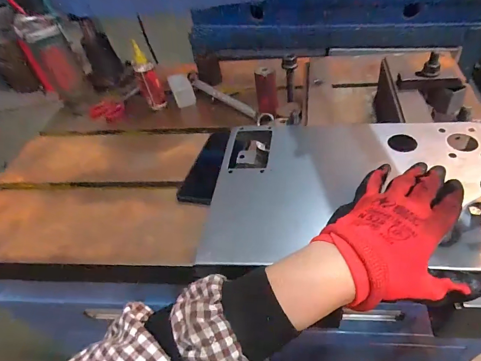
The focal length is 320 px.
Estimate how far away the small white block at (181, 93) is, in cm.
71.0
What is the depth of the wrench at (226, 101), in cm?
67.0
